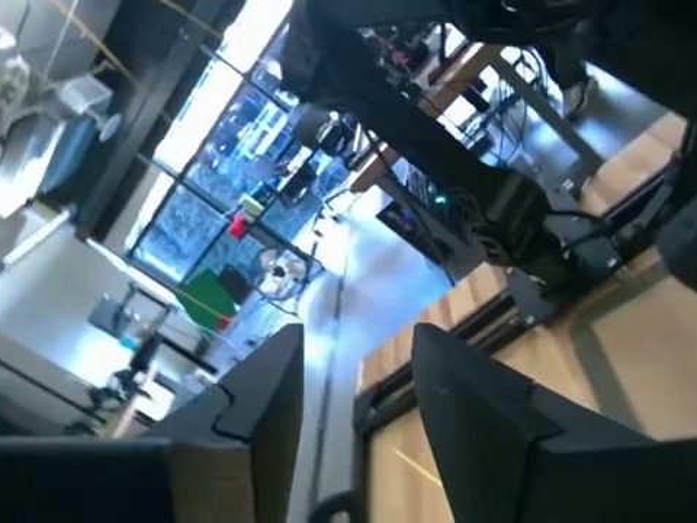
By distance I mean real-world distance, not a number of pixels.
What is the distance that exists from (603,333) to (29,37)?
4.51 m

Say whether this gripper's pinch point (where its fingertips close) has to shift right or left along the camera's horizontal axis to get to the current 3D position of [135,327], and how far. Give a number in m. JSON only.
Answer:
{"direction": "left", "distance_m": 1.955}

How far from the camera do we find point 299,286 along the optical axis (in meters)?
4.66

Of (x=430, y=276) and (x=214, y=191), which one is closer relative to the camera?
(x=430, y=276)

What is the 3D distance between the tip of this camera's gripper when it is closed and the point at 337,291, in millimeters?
3732

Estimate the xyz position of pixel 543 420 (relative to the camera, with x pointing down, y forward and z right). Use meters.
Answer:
(0.021, 0.064, 0.026)

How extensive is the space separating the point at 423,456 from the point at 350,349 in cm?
237.7

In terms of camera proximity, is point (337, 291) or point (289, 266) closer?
point (337, 291)

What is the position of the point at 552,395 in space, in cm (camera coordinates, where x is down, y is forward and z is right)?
(2.0, 7.2, 3.1)

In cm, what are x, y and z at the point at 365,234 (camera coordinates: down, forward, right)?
(-23.3, 412.1, 13.8)

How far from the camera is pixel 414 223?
256.1 cm

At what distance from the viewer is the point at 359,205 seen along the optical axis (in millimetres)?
4713

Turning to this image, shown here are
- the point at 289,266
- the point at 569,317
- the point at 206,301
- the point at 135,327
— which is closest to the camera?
the point at 569,317

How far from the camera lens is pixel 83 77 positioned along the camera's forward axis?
436.9cm

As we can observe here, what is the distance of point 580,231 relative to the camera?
55.7 cm

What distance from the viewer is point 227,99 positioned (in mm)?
4472

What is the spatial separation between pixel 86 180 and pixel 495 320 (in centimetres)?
518.3

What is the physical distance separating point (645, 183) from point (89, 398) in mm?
4541

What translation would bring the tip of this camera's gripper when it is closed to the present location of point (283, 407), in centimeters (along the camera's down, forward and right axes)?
(0.4, -3.4, -1.3)

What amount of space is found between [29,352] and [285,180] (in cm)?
280.6

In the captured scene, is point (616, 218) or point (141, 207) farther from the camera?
point (141, 207)

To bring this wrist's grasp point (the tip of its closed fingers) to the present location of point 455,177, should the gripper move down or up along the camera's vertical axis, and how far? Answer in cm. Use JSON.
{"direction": "up", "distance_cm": 10.8}

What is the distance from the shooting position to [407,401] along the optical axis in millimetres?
691

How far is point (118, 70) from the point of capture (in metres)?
4.42

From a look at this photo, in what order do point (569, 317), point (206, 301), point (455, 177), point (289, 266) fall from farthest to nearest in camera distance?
point (206, 301) → point (289, 266) → point (569, 317) → point (455, 177)

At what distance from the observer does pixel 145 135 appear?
4.63 meters

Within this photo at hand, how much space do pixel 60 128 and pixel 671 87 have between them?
16.461 ft
